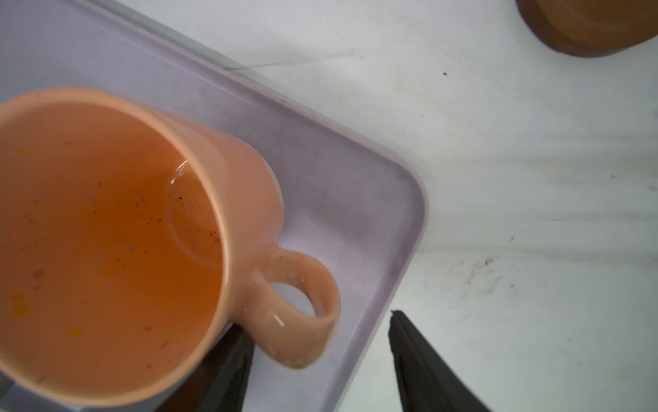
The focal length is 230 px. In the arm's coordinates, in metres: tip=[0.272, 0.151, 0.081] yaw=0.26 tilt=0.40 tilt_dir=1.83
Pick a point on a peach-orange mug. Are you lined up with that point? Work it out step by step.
Peach-orange mug: pixel (167, 238)
Going straight down, the gripper lands at: (322, 328)
Gap right in the image ≈ -0.098 m
Gap up in the image ≈ 0.023 m
Image right, in the arm's axes = (cos(yaw), sin(yaw)) = (cos(0.26), sin(0.26)) = (0.966, 0.257)
Image up, in the arm's axes = (-sin(yaw), cos(yaw)) = (-0.257, 0.966)
Move = gap right · image right + gap up · image up = -0.098 · (0.966, 0.257) + 0.023 · (-0.257, 0.966) = (-0.101, -0.003) m
Target = tip + move = (0.272, 0.151) + (-0.101, -0.003) = (0.171, 0.148) m
Distance to move = √((-0.101)² + (-0.003)²) = 0.101 m
Lined up (within 0.02 m)? 0.101 ≥ 0.02, so no
